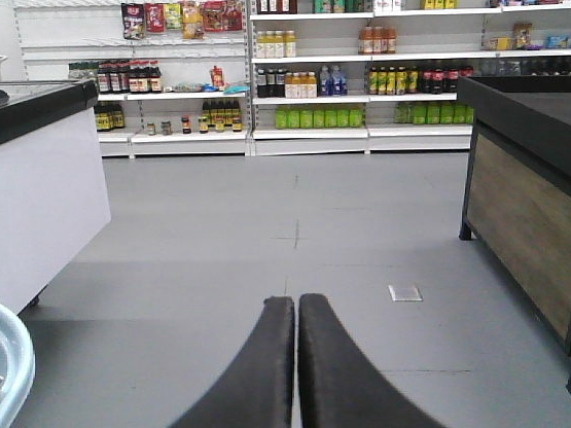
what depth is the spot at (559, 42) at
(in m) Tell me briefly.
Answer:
3.93 m, roughly.
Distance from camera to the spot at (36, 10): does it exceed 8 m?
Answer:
No.
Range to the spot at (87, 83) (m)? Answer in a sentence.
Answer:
It's roughly 1.73 m from the lens.
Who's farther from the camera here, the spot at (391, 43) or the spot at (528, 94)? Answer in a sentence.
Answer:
The spot at (391, 43) is further away.
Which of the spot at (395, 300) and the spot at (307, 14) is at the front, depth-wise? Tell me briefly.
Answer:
The spot at (395, 300), I think.
